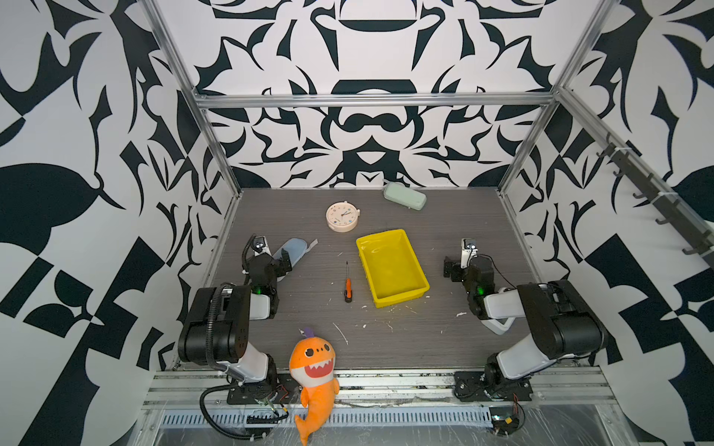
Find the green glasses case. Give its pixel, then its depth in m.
(396, 193), 1.193 m
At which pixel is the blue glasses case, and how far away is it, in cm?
(296, 248), 101.8 cm
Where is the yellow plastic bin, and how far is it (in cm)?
(395, 274), 98.7 cm
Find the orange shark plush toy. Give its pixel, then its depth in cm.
(311, 363), 71.3 cm
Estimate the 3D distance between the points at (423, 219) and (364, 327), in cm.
50.1
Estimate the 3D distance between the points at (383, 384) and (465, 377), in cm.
22.2
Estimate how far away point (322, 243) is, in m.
1.05
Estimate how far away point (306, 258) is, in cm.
101.7
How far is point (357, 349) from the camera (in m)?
0.82
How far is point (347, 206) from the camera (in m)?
1.14
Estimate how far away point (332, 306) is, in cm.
90.6
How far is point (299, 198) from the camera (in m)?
1.22
